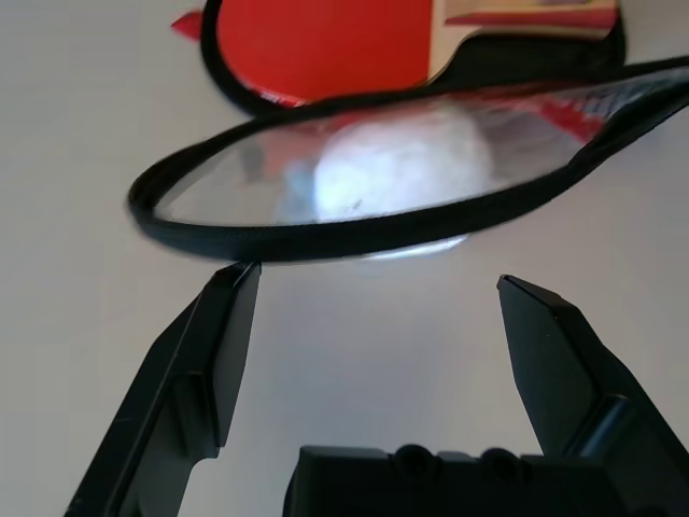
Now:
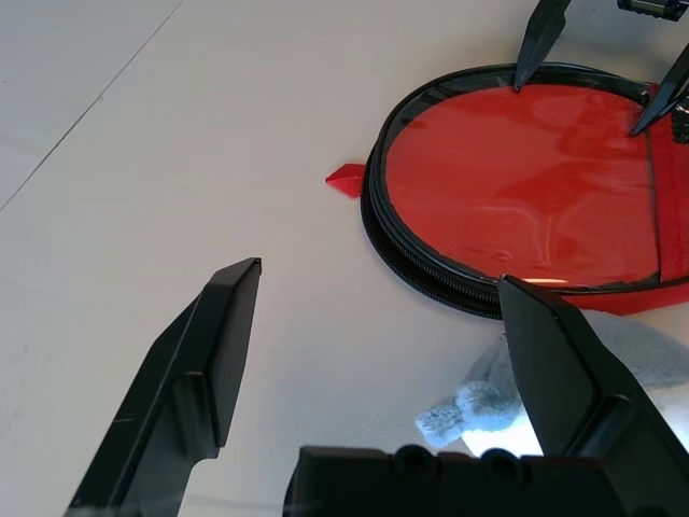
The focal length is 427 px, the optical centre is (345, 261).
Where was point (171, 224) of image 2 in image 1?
[101, 65]
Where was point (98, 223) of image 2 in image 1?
[23, 58]
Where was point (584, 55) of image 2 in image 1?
out of view
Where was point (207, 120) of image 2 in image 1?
out of view
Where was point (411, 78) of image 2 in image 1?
out of view
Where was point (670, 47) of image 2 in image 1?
out of view
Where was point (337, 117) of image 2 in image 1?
out of view
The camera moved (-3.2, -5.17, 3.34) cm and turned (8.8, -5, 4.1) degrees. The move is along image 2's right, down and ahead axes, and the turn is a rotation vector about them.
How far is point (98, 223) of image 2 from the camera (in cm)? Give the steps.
Match in image 1: (23, 58)
Lens distortion: small
With the camera's turn undone = (23, 58) rotated by (-8.8, 5, -4.1) degrees = (83, 162)
Disparity in y = 162 − 223 = -61 px
Pixels from centre = 162 − 261 = -99 px
Depth = (focal length × move down − pixels from centre × move ahead) / disparity = (427 × (-5.17) − (-99) × 3.34) / (-61) = (-2207.59 − (-330.66)) / (-61) = -1876.93 / (-61) = 30.8 cm
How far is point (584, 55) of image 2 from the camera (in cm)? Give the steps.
Match in image 1: out of view, so can't triangulate
Depth ≈ 29.6 cm
